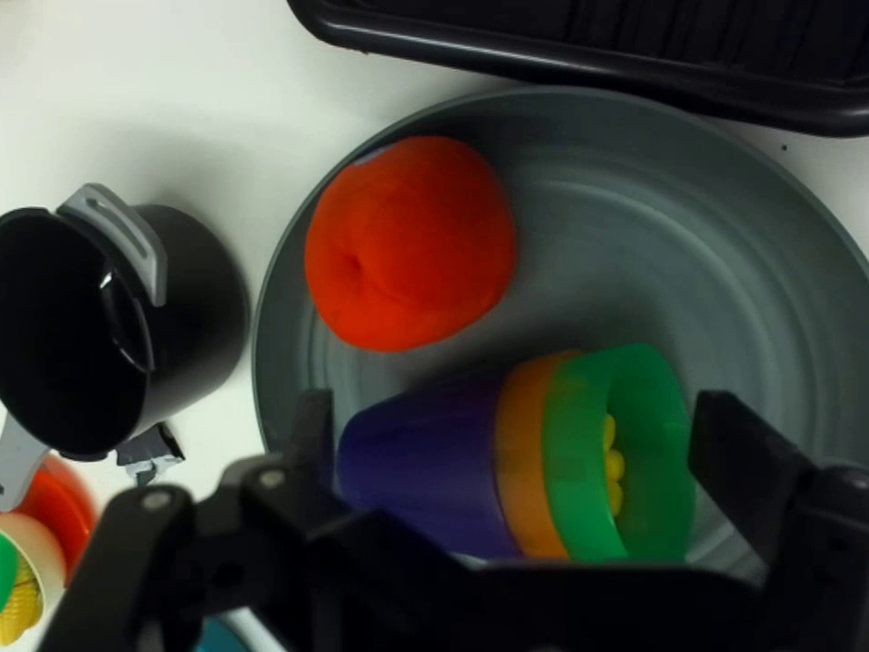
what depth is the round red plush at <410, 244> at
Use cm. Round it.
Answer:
Roughly 22 cm.
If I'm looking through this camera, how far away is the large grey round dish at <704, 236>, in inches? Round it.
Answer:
I'd estimate 9 in.
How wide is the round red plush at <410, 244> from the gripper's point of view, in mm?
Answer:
I'd put it at 78 mm.
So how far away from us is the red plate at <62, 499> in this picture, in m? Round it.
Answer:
Around 0.45 m.
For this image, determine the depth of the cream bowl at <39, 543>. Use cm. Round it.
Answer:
That's 43 cm.
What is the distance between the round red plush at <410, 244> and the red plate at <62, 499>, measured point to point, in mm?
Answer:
Best guess: 351 mm.
